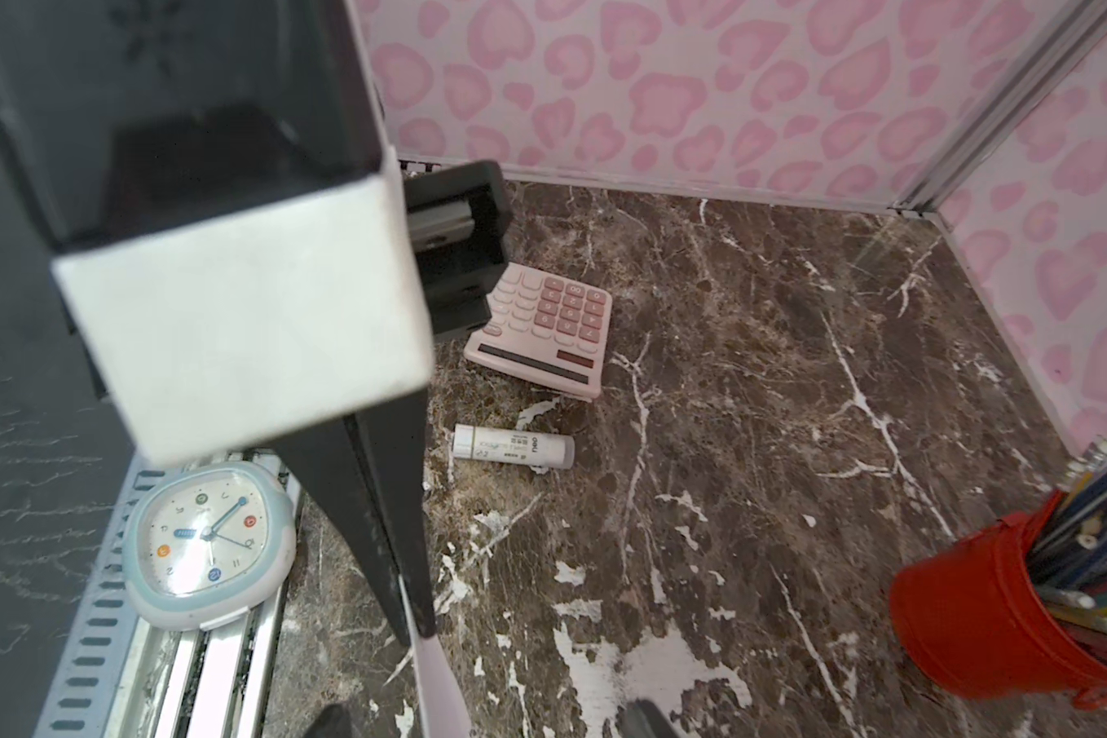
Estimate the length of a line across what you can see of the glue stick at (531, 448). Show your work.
Actual size ≈ 9.7 cm
Edge pixels: (453, 440), (574, 453)
Size in pixels = √((574 - 453)² + (453 - 440)²) = 122 px
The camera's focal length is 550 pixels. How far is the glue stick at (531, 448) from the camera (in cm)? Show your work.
Distance from the camera = focal length × actual size / size in pixels = 550 × 9.7 / 122 = 43.7 cm
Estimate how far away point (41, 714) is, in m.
0.336
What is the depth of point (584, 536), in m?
0.430
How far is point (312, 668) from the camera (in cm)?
36.5
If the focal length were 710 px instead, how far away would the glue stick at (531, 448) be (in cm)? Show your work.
Distance from the camera = focal length × actual size / size in pixels = 710 × 9.7 / 122 = 56.5 cm
